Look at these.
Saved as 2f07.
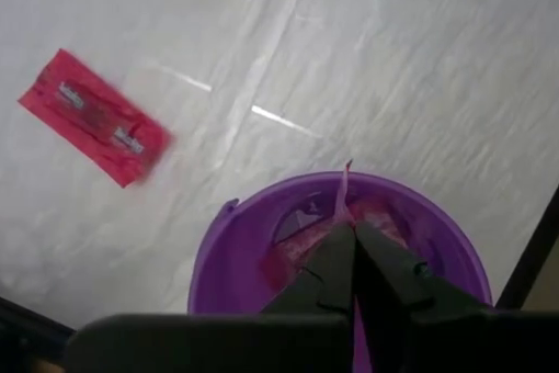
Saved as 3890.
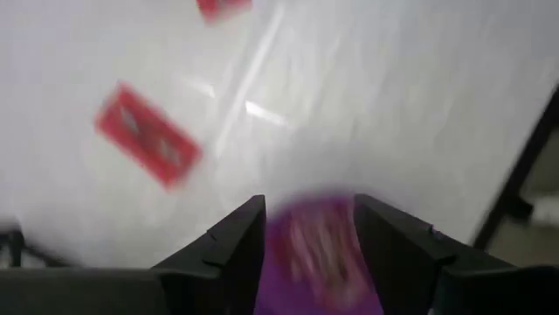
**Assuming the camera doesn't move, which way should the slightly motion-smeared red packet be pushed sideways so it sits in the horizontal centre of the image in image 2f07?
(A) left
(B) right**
B

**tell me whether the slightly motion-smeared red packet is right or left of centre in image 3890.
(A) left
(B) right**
A

